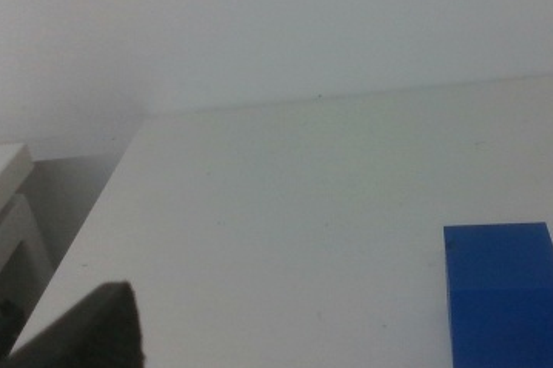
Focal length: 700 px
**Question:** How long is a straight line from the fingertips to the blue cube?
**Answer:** Distance from the fingertips to the blue cube: 0.200 meters.

